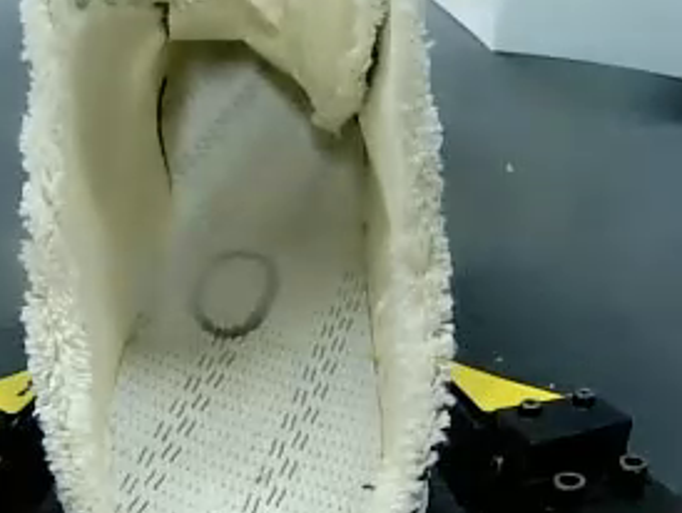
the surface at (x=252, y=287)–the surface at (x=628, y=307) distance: 13.5 cm
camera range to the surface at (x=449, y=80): 28.7 cm
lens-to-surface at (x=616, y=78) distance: 34.5 cm
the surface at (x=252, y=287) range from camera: 13.8 cm
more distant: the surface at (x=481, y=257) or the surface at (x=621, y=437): The surface at (x=481, y=257)
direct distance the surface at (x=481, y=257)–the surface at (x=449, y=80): 14.6 cm
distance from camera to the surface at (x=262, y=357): 12.4 cm
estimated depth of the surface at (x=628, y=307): 17.3 cm
